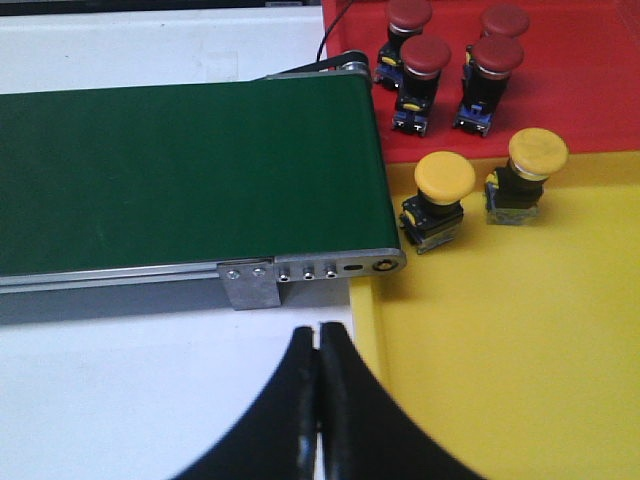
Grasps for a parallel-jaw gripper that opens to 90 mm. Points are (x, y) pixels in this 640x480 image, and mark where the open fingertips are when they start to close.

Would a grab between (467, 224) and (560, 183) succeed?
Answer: No

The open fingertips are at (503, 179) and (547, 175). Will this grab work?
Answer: No

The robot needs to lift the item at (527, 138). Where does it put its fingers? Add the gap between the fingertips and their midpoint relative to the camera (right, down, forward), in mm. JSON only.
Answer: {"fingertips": [[483, 158], [564, 195]], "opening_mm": 59, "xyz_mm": [145, -36, 348]}

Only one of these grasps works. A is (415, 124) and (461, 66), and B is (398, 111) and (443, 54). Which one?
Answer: B

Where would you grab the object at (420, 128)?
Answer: [[383, 75], [456, 86]]

